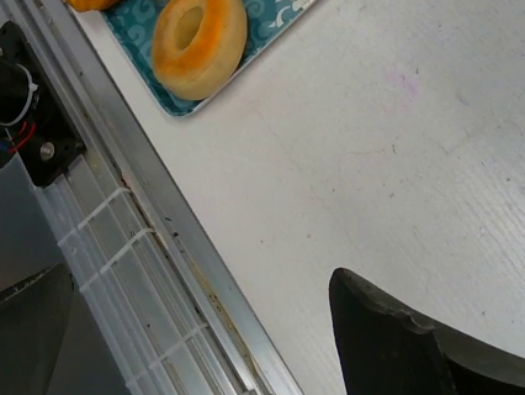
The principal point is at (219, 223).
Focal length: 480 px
Question: Could you estimate how far the round pastry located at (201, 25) is from the gripper's fingertips in each direction? Please give signed x, y, z in m, where the axes are x forward, y right, z down.
Answer: (0.222, -0.008, -0.169)

